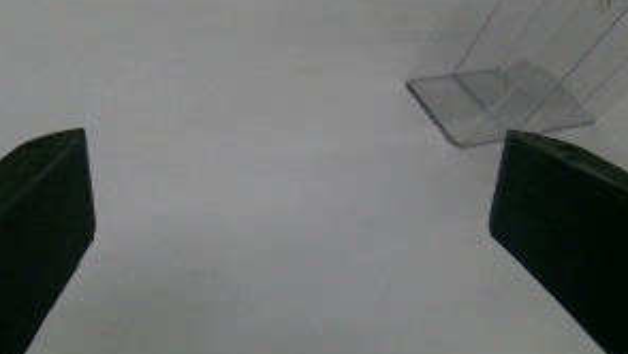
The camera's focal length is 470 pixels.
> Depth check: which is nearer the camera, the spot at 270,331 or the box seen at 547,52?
spot at 270,331
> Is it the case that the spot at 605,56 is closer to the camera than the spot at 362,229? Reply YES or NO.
NO
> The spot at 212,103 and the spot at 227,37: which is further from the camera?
spot at 227,37
